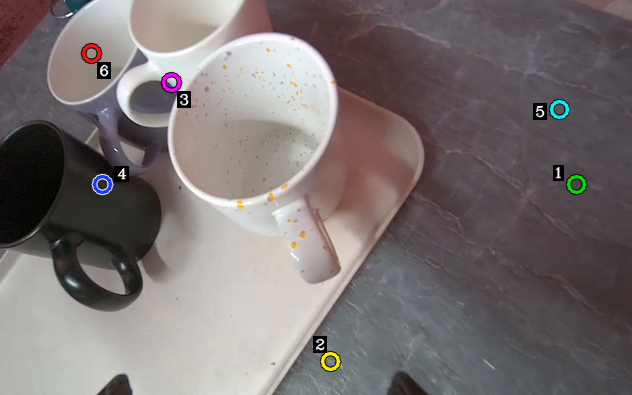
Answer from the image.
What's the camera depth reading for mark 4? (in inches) 7.7 inches.
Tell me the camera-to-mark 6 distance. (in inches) 9.2 inches.
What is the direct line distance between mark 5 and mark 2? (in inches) 8.2 inches.
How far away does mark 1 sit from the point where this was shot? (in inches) 8.7 inches.
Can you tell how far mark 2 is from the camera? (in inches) 8.1 inches.
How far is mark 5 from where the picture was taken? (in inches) 9.4 inches.
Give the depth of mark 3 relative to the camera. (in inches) 7.7 inches.
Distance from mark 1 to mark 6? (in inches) 13.6 inches.
